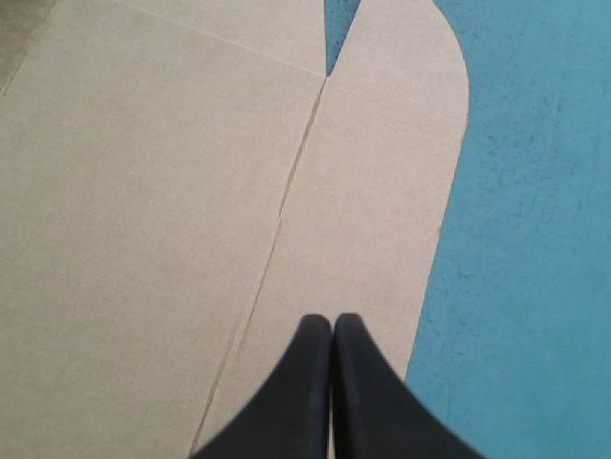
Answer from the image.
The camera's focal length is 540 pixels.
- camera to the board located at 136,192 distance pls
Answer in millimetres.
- Roughly 331 millimetres.
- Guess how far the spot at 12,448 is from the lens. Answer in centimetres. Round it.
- Roughly 29 centimetres.
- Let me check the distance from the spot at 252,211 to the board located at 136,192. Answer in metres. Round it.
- Roughly 0.07 metres.
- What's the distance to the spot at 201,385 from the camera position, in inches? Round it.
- Roughly 12 inches.
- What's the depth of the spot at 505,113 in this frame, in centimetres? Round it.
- Roughly 37 centimetres.
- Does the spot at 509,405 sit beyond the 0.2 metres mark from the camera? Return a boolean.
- True
